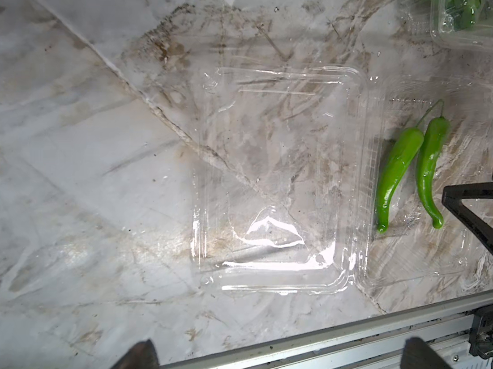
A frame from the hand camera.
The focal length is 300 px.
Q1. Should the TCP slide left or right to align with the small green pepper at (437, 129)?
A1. right

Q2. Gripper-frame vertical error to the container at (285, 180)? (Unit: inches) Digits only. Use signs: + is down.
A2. 1.3

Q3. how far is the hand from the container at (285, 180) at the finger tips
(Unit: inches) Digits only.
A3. 7.2

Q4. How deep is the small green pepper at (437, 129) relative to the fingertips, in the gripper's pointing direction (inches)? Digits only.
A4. 9.0

